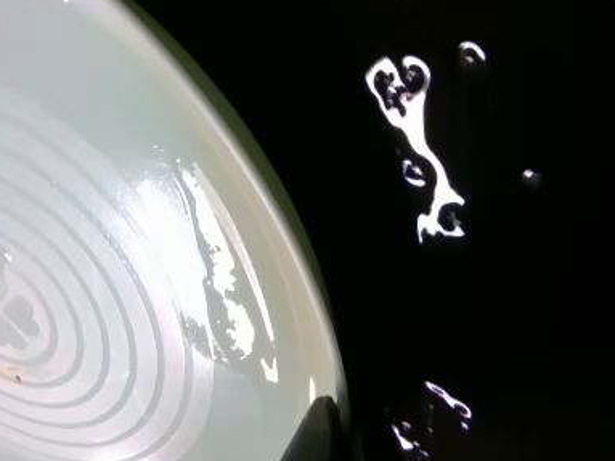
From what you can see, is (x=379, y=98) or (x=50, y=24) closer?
(x=379, y=98)

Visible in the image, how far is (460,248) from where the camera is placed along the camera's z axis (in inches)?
3.34

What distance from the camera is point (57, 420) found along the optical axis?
15.1 centimetres

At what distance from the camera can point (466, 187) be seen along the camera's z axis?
0.079 metres

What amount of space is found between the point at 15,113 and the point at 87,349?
5.9 cm

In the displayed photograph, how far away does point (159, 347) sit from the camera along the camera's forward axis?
0.125 metres

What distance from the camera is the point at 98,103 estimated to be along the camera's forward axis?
0.104 meters

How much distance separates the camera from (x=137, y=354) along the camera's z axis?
0.128 metres

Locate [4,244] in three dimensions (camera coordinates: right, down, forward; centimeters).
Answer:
(-7.2, 0.4, 12.8)

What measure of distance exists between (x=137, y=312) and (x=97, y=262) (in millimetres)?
14

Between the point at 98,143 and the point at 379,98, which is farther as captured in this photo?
the point at 98,143

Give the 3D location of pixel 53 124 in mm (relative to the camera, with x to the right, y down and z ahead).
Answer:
(-51, -21, 110)

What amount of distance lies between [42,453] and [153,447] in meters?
0.045

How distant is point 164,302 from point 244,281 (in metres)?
0.023

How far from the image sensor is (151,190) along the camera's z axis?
0.108m

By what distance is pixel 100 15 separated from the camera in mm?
96

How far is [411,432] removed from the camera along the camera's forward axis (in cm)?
10.7

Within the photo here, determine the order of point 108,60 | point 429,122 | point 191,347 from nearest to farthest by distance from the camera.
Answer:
1. point 429,122
2. point 108,60
3. point 191,347

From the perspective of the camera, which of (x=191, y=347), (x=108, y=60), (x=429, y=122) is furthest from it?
(x=191, y=347)

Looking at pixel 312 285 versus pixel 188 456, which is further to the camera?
pixel 188 456

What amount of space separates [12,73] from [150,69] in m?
0.032

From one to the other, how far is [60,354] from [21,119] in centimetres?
6.1

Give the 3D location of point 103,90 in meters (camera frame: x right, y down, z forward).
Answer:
(-0.039, -0.027, 0.103)
